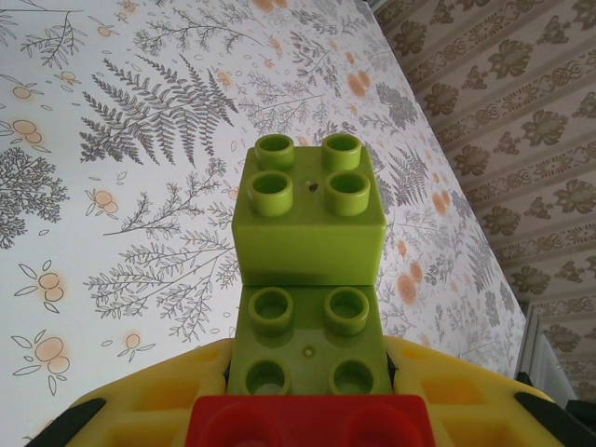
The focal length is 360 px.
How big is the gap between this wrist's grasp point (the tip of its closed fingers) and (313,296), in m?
0.020

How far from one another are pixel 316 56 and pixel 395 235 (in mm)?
264

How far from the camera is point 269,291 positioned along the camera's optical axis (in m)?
0.080

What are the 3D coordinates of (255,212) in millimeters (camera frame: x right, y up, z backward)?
(-9, 2, -75)

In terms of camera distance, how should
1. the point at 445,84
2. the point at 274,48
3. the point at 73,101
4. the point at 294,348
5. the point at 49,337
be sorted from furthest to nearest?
the point at 445,84, the point at 274,48, the point at 73,101, the point at 49,337, the point at 294,348

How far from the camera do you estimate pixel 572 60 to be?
596 millimetres

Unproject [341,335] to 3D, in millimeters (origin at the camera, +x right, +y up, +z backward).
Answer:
(8, -24, -77)

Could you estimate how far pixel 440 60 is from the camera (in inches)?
28.37

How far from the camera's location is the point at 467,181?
30.11 inches

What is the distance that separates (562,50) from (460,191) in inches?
10.98

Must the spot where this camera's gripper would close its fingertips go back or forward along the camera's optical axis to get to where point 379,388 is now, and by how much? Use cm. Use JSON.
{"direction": "back", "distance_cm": 2.6}

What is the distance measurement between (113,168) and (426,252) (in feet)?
1.387

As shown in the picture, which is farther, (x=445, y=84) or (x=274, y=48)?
(x=445, y=84)

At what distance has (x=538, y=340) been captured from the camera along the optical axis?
0.729m

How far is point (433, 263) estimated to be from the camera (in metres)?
0.528

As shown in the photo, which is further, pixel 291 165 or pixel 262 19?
pixel 262 19

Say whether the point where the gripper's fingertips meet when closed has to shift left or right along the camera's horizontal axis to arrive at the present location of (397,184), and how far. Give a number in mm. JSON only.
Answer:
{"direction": "right", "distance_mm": 139}

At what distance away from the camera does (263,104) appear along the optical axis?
0.381 meters

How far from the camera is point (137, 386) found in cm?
6.8

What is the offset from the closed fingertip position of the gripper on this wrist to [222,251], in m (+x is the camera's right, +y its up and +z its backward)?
(-0.065, 0.012, -0.195)

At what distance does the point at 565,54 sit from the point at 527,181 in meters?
0.222

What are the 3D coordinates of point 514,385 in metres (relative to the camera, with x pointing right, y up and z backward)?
(0.039, -0.029, -0.066)

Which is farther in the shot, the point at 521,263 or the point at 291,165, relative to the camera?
the point at 521,263

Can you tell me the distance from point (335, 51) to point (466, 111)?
338 mm

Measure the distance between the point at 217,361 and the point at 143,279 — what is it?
18.4 cm

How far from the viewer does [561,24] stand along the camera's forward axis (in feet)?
1.939

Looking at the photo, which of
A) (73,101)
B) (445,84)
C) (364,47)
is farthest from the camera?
(445,84)
